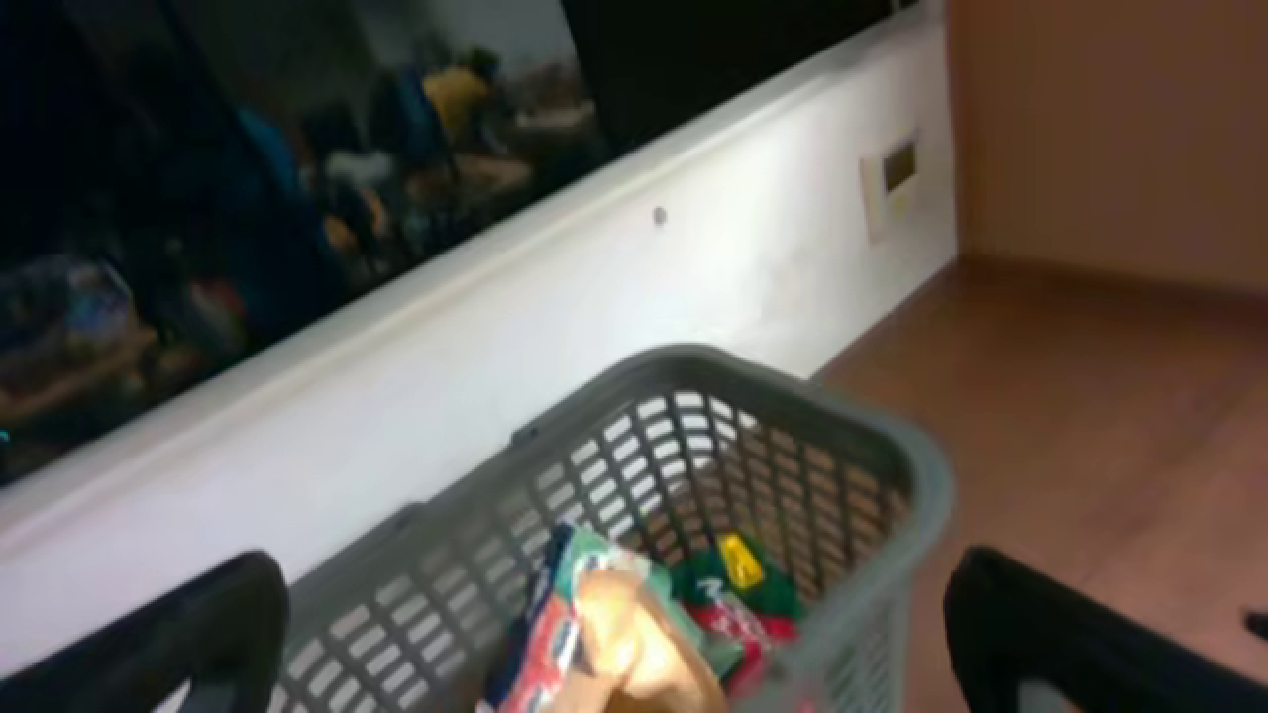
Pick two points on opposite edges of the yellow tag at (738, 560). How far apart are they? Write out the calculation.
True size: about 5.0 cm
Opposite edges: (725, 534), (750, 584)
Size in the image = sqrt((750 - 725)^2 + (584 - 534)^2) = 56 px
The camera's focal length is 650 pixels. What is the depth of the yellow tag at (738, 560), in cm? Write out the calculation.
Depth = focal length * true size / size in the image = 650 * 5.0 / 56 = 58.0 cm
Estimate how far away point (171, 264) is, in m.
0.487
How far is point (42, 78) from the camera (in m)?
0.419
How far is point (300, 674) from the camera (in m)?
0.448
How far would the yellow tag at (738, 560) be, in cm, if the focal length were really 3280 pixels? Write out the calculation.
Depth = focal length * true size / size in the image = 3280 * 5.0 / 56 = 292.9 cm
